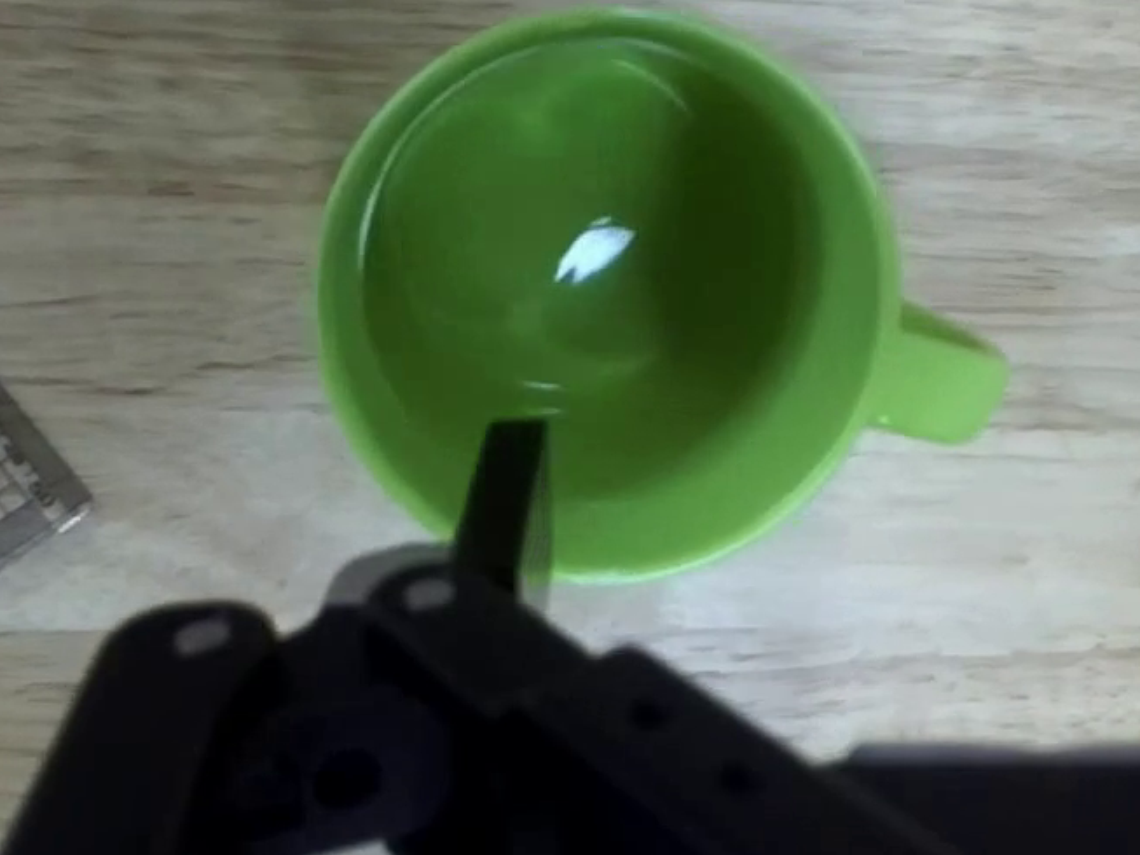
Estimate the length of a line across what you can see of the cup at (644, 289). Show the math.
Actual size ≈ 8.4 cm
Opposite edges: (375, 475), (857, 143)
Apparent size = √((857 - 375)² + (475 - 143)²) = 585 px
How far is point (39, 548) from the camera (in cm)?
27.2
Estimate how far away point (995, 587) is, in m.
0.31
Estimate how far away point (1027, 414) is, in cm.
30.4
